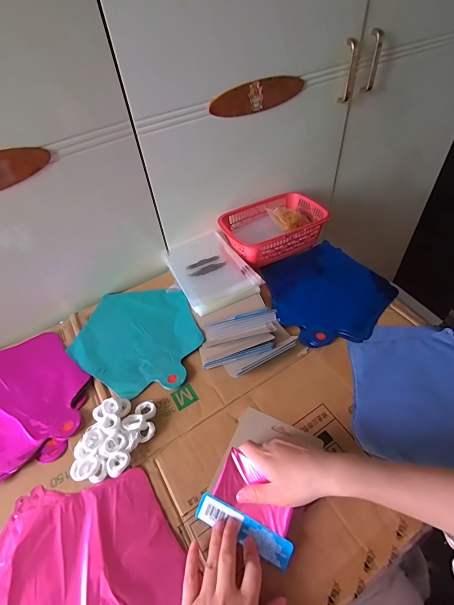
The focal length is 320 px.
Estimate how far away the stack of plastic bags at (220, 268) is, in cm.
64.0
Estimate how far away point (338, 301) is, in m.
0.606
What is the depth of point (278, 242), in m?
0.660
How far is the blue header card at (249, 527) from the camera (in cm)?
37.2
